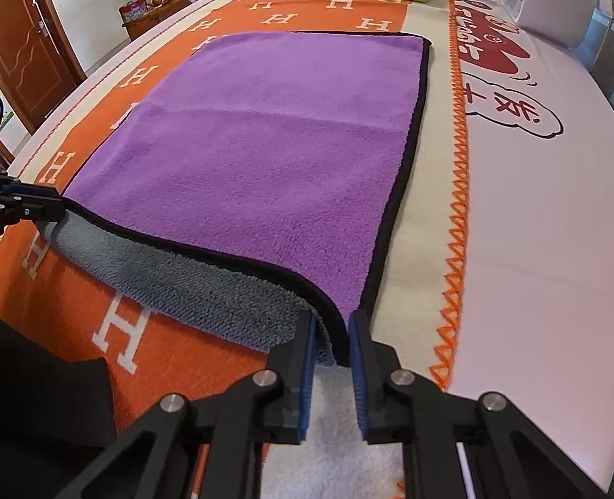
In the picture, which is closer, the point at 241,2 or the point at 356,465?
the point at 356,465

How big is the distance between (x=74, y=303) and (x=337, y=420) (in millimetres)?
191

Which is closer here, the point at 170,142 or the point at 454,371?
the point at 454,371

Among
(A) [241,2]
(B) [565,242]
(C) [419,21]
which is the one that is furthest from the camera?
(A) [241,2]

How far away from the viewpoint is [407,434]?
0.198 ft

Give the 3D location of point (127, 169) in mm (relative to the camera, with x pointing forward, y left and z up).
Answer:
(217, 153, 66)

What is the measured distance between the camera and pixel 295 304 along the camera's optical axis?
0.432 feet

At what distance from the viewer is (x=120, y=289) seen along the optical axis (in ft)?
0.543

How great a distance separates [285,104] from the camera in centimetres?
23.0

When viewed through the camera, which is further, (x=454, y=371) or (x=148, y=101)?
(x=148, y=101)

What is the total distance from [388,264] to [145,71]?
421mm

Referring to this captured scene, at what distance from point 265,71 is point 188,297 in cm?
23.4

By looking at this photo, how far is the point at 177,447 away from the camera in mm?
53

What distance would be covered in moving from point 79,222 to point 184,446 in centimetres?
21.1

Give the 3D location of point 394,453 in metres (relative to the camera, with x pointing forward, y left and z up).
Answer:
(0.112, -0.038, -0.095)

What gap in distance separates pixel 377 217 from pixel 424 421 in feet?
0.415

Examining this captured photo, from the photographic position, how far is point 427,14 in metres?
0.348

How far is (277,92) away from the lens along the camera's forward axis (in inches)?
9.45

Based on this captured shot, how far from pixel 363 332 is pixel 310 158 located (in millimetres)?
134

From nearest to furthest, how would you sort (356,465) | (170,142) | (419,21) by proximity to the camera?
(356,465) < (170,142) < (419,21)

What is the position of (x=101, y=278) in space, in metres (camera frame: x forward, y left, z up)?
(0.170, 0.139, -0.021)

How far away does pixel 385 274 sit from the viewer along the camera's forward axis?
0.512ft

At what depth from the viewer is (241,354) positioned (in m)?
0.144
